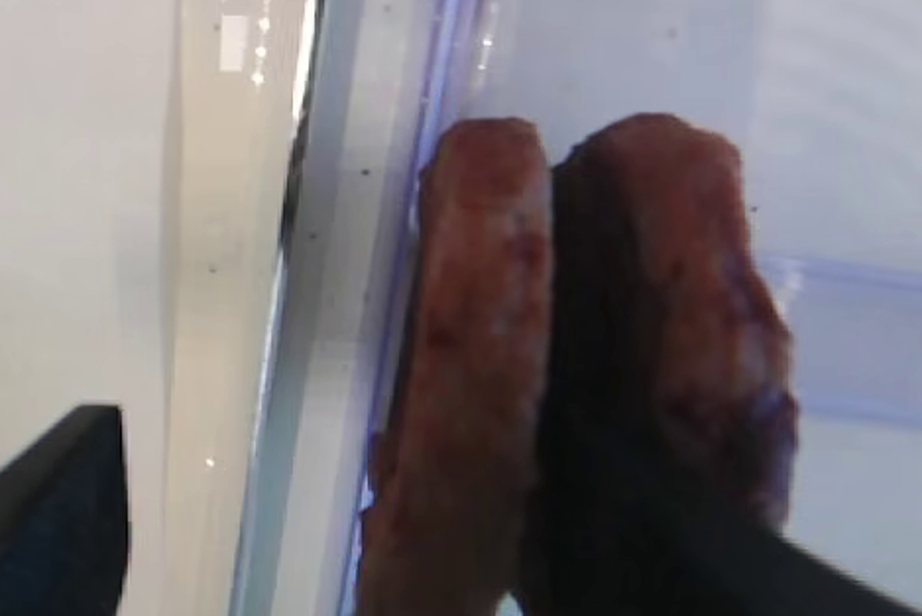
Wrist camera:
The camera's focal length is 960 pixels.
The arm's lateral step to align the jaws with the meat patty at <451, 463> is 1.3 cm to the right.
